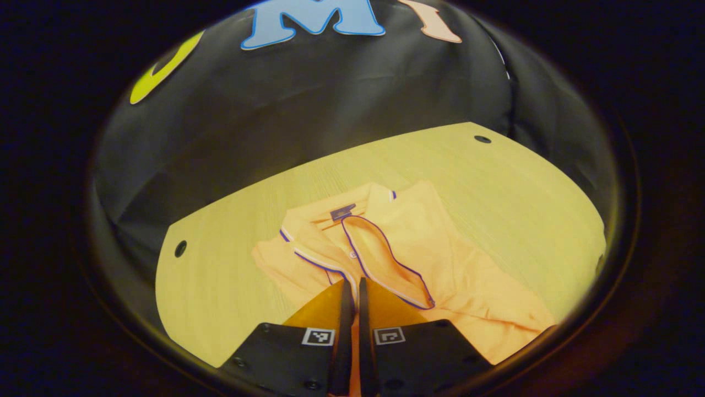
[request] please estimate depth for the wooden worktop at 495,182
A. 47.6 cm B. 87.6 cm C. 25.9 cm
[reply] C
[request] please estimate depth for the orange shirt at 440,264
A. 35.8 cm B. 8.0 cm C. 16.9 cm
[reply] C
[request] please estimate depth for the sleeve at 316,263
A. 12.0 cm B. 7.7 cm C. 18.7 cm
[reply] C
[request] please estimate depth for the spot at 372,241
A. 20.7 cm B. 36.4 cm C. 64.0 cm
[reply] A
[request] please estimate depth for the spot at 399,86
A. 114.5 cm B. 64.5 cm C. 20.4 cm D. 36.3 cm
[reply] D
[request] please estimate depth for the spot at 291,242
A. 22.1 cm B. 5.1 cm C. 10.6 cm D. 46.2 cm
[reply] A
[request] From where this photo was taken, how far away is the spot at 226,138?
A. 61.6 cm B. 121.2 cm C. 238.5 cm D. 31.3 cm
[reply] D
